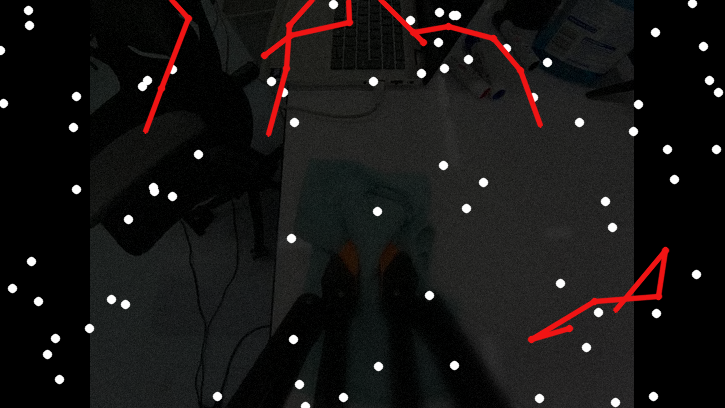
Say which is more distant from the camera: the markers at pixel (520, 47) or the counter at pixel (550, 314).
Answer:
The markers.
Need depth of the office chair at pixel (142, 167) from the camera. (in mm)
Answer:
293mm.
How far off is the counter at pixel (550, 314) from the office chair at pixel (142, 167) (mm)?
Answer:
553mm.
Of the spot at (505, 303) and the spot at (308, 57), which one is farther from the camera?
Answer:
The spot at (308, 57).
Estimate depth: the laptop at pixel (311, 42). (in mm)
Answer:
287mm.
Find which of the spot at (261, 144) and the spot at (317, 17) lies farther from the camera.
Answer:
The spot at (261, 144).
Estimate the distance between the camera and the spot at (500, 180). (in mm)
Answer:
239mm.
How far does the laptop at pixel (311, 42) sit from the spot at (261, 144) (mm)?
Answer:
1023mm.
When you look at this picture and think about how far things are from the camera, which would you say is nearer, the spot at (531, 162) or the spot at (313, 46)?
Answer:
The spot at (531, 162).
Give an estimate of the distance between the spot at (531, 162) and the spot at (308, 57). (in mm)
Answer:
325mm.
